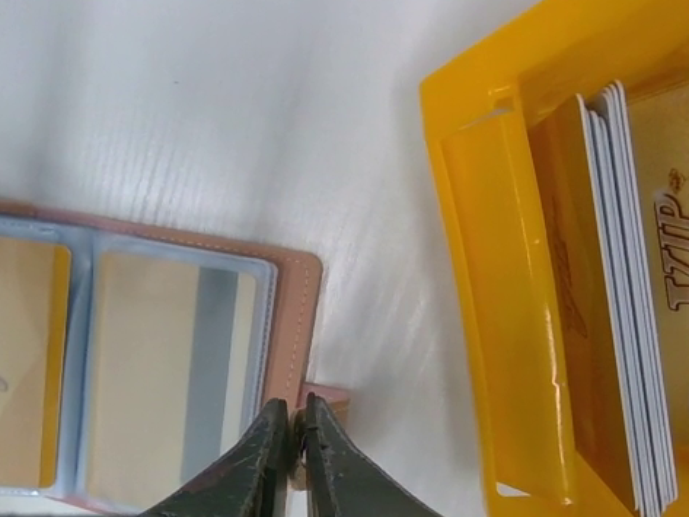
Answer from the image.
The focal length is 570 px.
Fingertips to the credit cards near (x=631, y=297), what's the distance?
~0.081 metres
